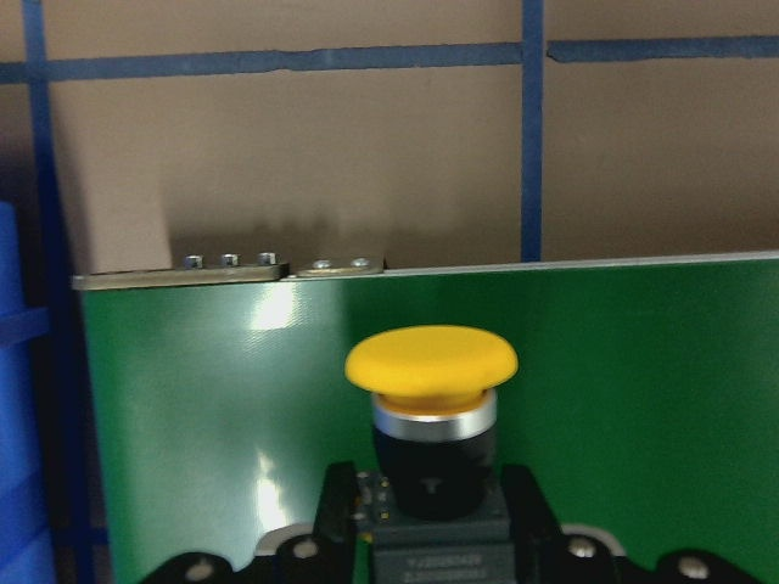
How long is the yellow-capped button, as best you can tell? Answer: Roughly 4.4 cm
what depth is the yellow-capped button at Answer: Roughly 13.7 cm
